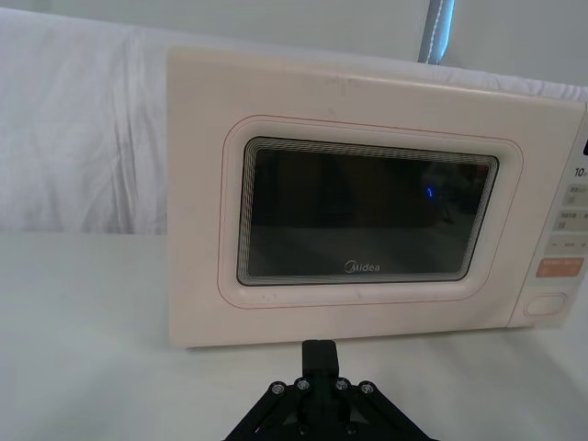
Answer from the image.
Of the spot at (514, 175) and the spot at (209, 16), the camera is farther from the spot at (209, 16).
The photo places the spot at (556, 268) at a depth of 382 mm.
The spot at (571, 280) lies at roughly 394 mm from the camera.
